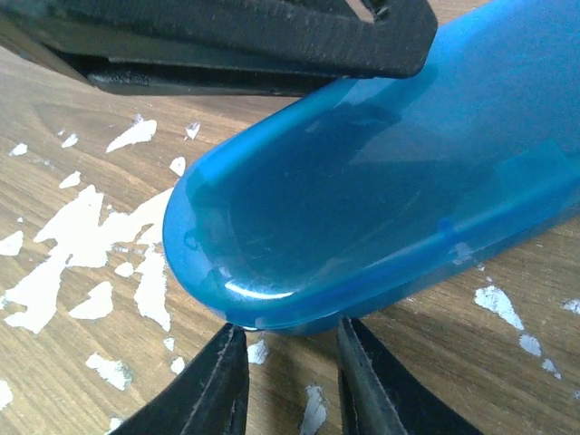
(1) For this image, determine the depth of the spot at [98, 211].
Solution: 15.1 cm
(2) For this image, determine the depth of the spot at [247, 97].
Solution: 15.9 cm
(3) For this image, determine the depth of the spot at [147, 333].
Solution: 11.9 cm
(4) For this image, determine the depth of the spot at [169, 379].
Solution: 11.0 cm
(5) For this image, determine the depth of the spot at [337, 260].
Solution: 7.8 cm
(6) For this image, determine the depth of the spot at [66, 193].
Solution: 16.2 cm
